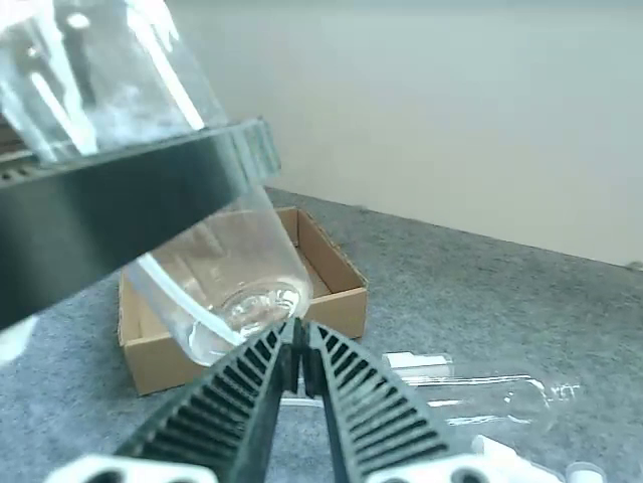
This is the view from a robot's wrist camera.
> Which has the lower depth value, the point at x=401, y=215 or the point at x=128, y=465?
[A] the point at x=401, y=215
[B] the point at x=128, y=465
[B]
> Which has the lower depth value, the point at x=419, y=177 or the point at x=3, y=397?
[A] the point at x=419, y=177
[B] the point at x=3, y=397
[B]
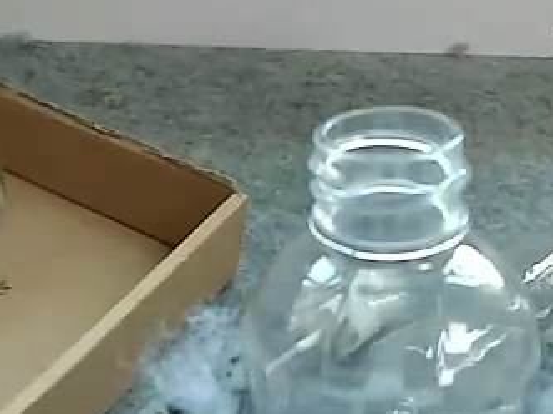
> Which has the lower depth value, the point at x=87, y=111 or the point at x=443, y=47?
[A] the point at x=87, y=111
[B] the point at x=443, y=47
[A]
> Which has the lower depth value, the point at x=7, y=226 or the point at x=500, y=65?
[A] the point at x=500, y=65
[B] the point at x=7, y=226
[B]
